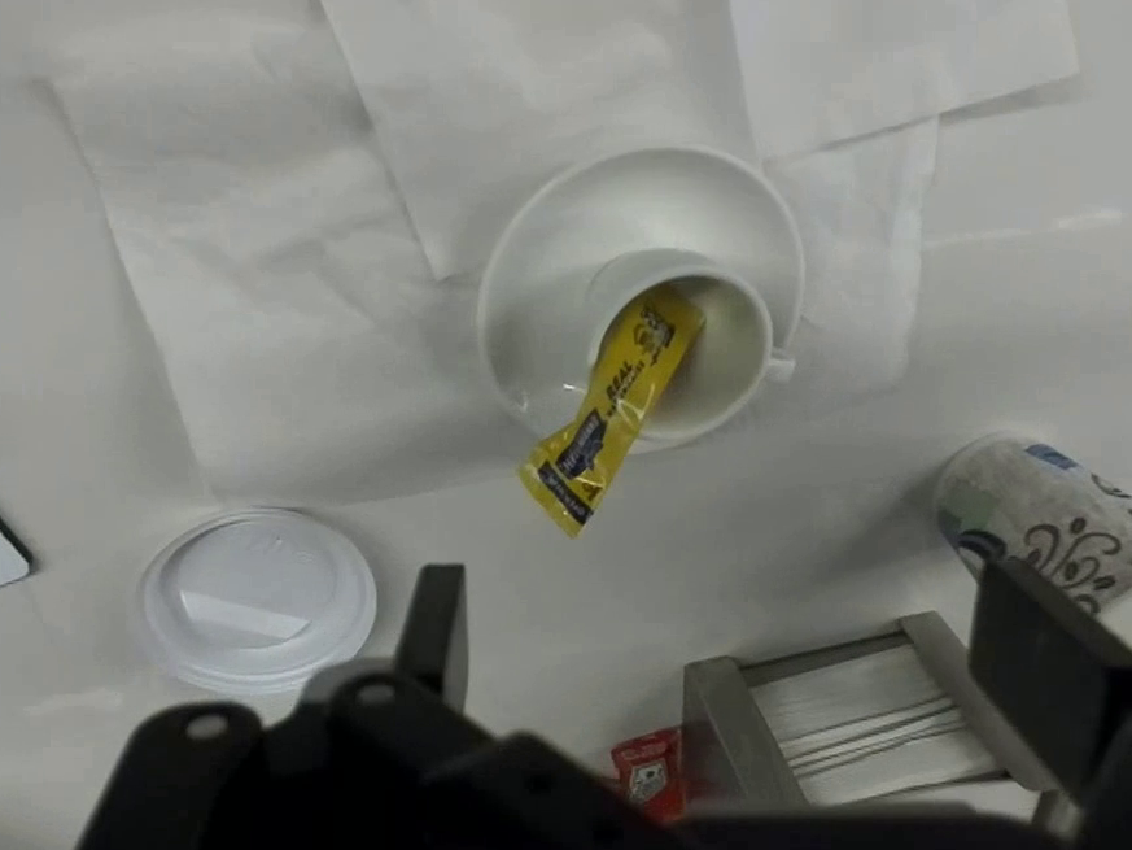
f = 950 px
### Grasp planning: width of the white lid at x=261, y=579? Use centimeters. A rough figure will do.
Roughly 9cm

